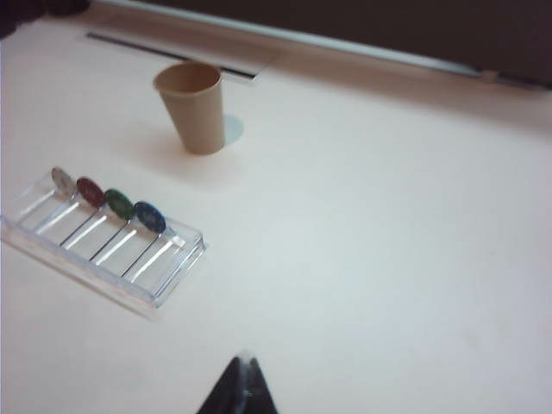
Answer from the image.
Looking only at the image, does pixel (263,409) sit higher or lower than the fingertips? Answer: lower
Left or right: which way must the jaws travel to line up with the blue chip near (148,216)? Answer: left
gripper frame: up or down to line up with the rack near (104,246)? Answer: down
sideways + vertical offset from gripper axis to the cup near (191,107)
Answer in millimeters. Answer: 95 mm left; 50 mm down
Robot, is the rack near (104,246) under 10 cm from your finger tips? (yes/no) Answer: no
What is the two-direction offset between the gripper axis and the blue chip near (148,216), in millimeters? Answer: 128 mm left; 132 mm down
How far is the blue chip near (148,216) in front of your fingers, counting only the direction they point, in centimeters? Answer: approximately 26.3 cm
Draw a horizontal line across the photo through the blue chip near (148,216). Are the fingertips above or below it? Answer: below
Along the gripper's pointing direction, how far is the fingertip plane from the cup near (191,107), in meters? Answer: approximately 0.354 m
